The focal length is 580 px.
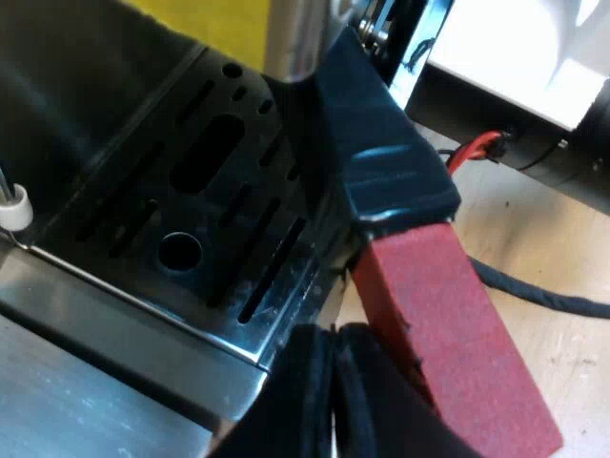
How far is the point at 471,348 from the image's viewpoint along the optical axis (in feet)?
0.33

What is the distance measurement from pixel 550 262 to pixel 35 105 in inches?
11.75

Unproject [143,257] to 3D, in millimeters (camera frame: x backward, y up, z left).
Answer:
(-250, -6, 73)

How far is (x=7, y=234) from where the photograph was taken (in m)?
0.23

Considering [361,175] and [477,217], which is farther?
[477,217]

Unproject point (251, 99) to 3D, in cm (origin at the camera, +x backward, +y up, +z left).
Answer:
(-30.8, 7.7, 3.3)

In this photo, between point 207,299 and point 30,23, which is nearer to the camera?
point 30,23

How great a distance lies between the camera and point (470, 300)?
0.10 meters

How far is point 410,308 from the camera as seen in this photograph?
101 millimetres

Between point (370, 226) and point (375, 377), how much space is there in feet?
0.09

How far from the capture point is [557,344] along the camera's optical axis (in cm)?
33.6

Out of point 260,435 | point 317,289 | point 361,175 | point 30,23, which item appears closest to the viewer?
point 260,435

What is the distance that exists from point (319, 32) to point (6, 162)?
0.567 ft

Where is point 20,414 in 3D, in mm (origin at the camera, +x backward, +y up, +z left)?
(-216, -63, 108)

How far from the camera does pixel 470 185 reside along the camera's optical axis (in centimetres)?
38.3

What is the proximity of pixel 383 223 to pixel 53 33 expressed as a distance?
158mm

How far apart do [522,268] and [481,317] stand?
27.3 centimetres

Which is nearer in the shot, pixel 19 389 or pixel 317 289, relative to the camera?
pixel 19 389

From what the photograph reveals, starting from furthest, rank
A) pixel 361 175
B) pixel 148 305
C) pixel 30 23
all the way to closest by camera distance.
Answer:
pixel 148 305 → pixel 30 23 → pixel 361 175

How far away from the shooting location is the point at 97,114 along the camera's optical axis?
0.832 ft

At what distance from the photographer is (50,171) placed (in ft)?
0.78

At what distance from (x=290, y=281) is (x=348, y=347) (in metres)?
0.16

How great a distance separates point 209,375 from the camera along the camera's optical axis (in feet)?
0.77
